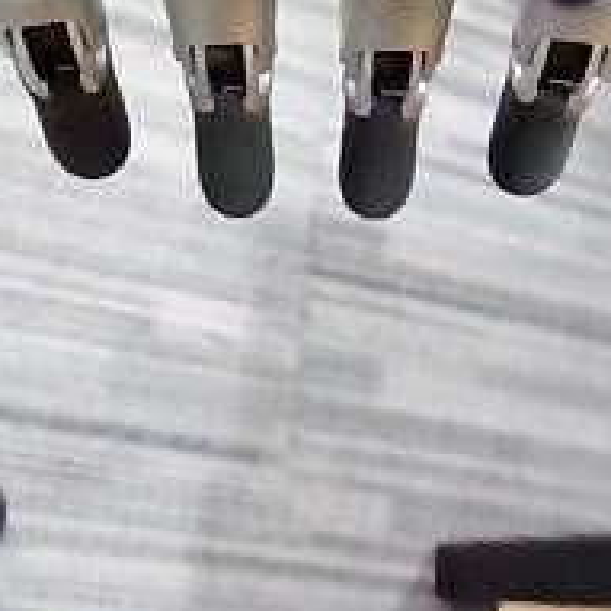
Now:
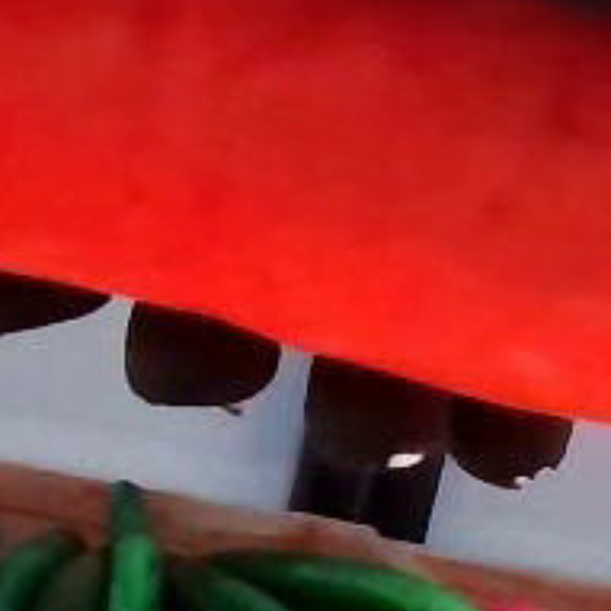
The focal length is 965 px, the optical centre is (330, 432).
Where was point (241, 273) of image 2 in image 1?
moved
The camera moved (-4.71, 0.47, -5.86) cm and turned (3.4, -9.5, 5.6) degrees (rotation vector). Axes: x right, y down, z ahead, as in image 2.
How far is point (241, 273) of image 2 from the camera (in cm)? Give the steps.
Match in image 1: it moved, so can't triangulate
Estimated depth ≈ 7.8 cm
